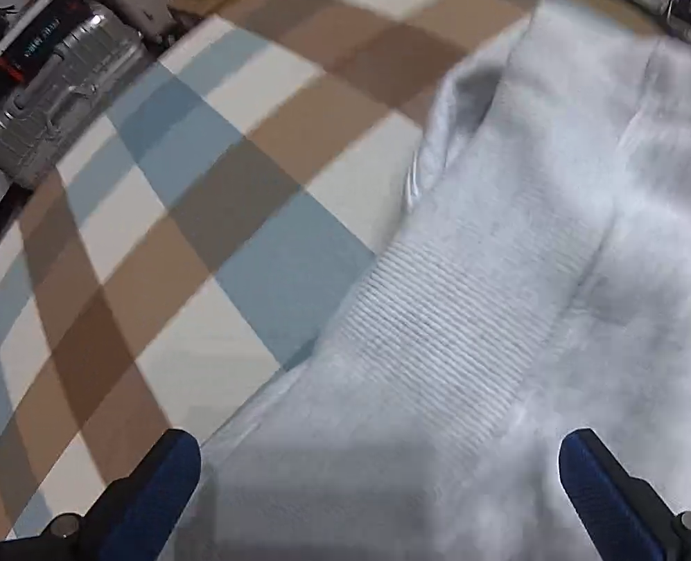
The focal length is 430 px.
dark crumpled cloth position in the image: Not in frame
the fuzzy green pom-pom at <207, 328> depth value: Not in this picture
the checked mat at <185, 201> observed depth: 0.224 m
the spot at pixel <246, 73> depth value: 0.245 m
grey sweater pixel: <620, 291>
